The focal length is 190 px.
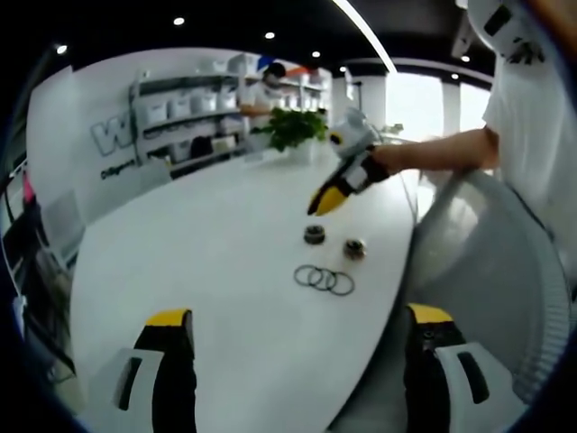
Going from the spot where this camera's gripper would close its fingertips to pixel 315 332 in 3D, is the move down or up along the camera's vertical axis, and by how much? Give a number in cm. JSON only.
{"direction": "down", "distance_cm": 7.7}

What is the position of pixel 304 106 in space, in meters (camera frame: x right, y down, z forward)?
(0.196, -2.342, 3.443)

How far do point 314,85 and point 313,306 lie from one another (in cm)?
442.5

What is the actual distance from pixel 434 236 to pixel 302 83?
381.9 centimetres

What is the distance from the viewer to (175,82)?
1.513 metres

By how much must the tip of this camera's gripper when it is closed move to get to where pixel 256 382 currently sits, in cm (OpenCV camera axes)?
(-4.5, 11.6, 3.2)

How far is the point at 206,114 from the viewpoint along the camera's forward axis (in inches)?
73.34

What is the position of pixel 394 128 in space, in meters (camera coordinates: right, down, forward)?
(2.201, -2.037, 3.464)

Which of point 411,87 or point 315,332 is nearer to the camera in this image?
point 315,332

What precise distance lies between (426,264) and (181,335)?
0.340 m

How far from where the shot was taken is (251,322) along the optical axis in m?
0.221

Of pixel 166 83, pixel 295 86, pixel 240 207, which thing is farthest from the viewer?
pixel 295 86

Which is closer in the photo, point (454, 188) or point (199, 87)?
point (454, 188)

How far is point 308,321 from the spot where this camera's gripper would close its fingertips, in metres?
0.125

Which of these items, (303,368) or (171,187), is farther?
(171,187)

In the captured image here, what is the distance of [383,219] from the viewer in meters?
0.423

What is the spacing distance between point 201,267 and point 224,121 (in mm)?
2970

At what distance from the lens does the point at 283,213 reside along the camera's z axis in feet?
1.593

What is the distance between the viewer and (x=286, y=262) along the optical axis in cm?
32.2

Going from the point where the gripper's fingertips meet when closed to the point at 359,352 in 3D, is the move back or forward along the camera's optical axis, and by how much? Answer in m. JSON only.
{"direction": "forward", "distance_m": 0.057}

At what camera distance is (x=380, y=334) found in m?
0.188

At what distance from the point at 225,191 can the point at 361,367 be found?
669 mm

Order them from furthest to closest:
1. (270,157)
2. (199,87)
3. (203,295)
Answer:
1. (199,87)
2. (270,157)
3. (203,295)

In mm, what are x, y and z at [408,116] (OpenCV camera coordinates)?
(2957, -2694, 3780)

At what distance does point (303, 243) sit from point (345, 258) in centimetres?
8.9

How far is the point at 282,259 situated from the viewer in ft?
1.088

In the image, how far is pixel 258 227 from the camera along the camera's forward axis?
1.413ft
